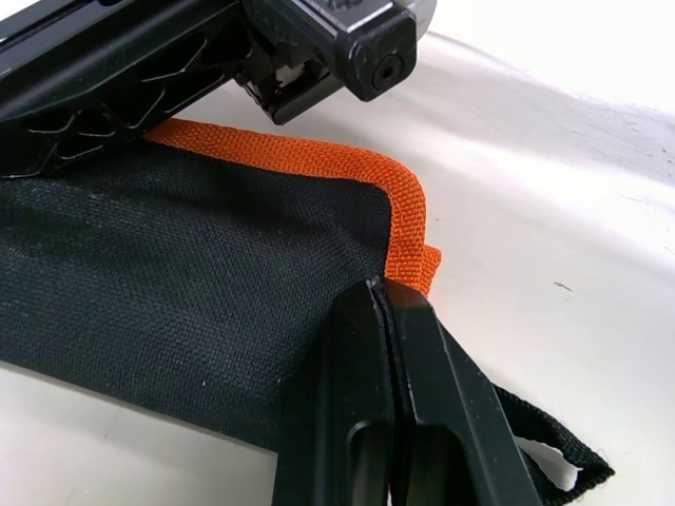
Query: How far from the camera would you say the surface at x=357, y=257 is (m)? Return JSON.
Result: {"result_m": 0.101}
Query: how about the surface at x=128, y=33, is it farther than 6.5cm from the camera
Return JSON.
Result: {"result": true}
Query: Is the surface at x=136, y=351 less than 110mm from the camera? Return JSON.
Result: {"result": true}
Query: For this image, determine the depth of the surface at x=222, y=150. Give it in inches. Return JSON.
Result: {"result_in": 4.5}
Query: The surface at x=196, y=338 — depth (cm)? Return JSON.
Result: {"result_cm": 8.1}
